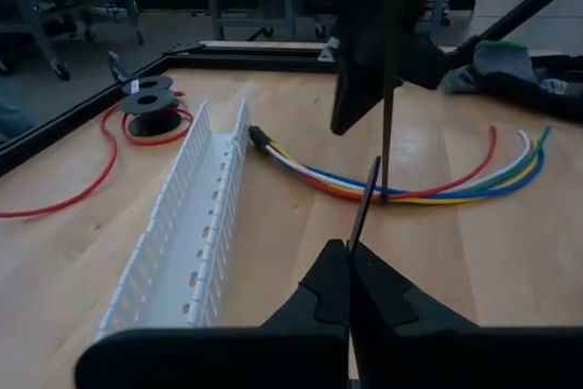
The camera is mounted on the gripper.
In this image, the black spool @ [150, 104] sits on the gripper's left.
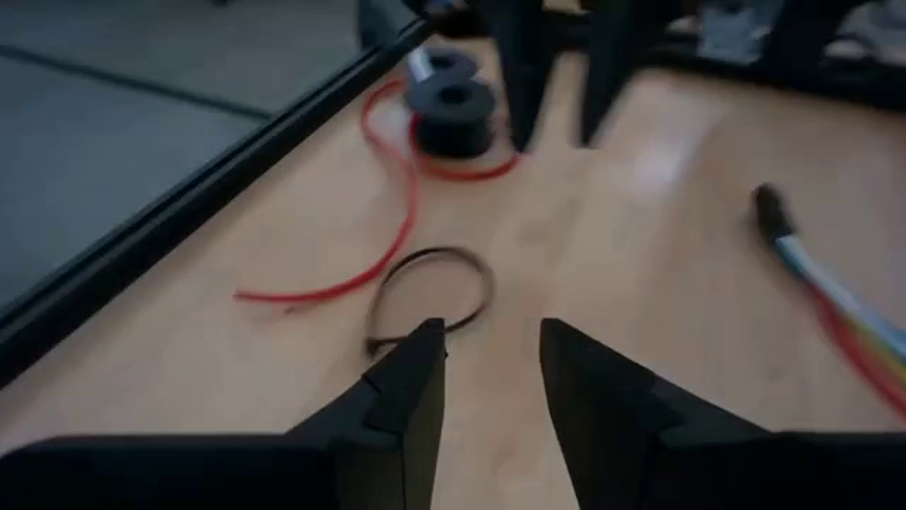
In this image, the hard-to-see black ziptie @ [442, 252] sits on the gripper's left.
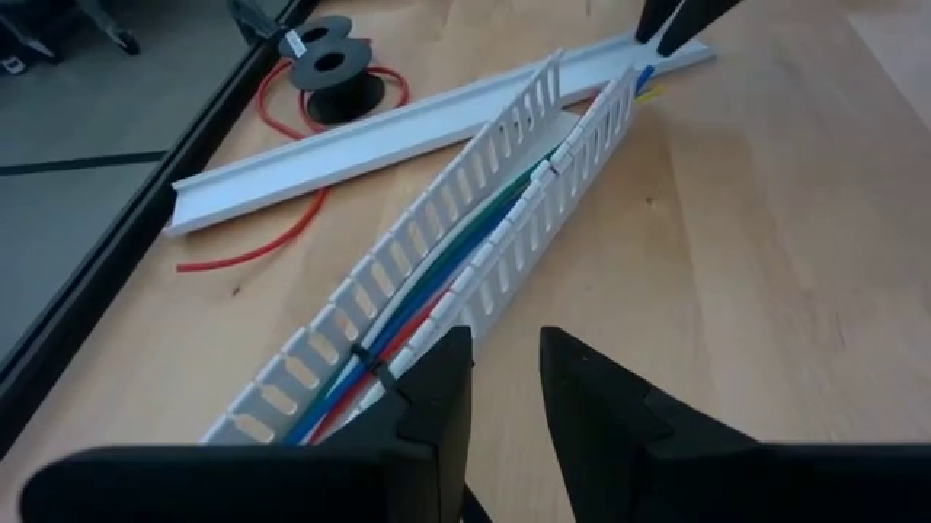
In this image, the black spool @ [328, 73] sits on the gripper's left.
